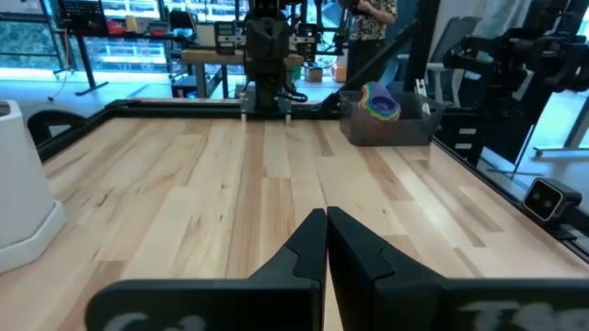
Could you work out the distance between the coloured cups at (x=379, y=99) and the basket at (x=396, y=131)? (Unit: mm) 74 mm
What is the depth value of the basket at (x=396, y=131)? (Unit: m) 0.606 m
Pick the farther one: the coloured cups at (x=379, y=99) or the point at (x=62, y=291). the coloured cups at (x=379, y=99)
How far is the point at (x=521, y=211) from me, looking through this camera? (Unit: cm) 42.4 cm
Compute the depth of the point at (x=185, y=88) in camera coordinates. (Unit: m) 2.831 m
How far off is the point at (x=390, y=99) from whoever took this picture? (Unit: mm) 619 mm
